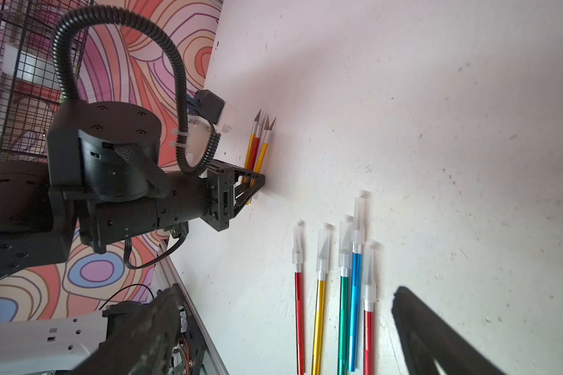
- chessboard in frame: nope
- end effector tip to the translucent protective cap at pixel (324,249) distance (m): 0.154
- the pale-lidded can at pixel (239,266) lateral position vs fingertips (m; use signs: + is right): not in this picture
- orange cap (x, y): not in the image
